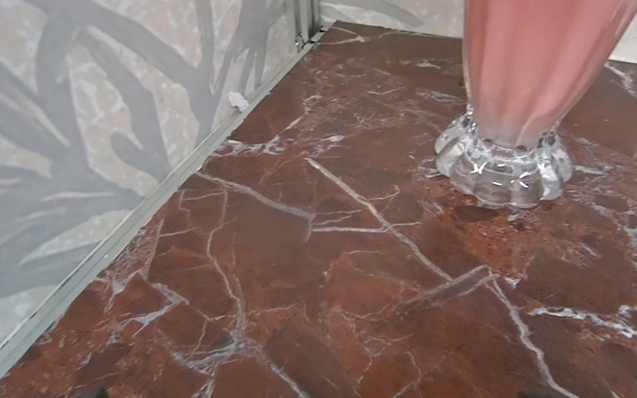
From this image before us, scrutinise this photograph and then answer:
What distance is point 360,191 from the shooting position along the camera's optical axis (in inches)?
12.04

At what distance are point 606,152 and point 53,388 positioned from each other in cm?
38.7

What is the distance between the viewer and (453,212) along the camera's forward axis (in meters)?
0.289

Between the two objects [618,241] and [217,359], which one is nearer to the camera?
[217,359]

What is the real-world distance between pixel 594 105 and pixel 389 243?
0.228 m

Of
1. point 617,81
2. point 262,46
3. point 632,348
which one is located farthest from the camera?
point 262,46

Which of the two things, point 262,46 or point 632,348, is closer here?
point 632,348

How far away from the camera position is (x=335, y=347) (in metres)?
0.231

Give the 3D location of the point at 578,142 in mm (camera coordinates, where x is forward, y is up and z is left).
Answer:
(328, 42, -199)

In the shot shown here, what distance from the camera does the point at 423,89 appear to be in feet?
1.279

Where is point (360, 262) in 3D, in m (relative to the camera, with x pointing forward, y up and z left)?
(0.266, -0.036, -0.026)

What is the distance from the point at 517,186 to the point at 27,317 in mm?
356

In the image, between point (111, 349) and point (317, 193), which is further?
point (317, 193)

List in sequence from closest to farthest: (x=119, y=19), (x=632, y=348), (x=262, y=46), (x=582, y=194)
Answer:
(x=632, y=348), (x=582, y=194), (x=119, y=19), (x=262, y=46)

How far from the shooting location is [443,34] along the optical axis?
48.3 centimetres

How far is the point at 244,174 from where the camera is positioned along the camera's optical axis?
0.326m

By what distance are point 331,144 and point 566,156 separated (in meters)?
0.169

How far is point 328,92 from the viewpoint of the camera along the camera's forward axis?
39.6cm

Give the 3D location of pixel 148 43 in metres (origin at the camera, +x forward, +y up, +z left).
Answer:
(0.346, 0.123, 0.143)

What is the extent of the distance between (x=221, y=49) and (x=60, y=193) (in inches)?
8.07

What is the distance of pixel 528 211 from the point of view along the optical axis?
285 millimetres

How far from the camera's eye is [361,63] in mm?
428

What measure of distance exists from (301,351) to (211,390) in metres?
0.049
